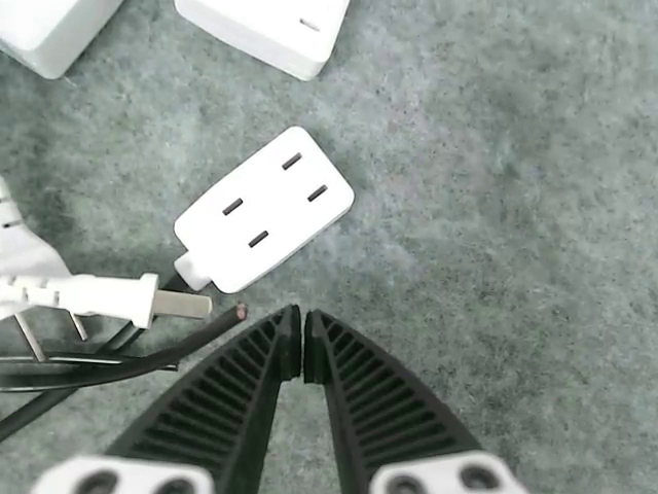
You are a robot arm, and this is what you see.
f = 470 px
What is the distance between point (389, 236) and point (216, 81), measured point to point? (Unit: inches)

approximately 3.1 in

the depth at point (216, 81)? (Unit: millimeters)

approximately 159 mm

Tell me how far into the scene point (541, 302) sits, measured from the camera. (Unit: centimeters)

approximately 16.6 cm

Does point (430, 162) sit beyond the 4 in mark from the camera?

yes

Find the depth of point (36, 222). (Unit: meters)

approximately 0.149 m

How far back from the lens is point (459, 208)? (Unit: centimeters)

approximately 16.5 cm

